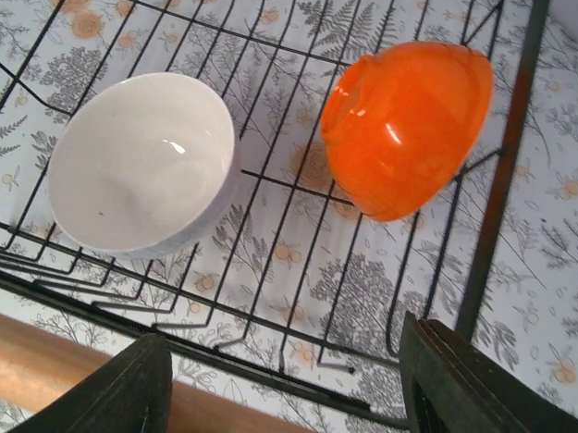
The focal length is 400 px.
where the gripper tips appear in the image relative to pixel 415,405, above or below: Above
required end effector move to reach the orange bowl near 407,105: Right 0.065 metres / up 0.034 metres / forward 0.145 metres
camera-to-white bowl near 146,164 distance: 0.266 metres
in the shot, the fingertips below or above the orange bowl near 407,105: Below
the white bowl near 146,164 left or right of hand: Left
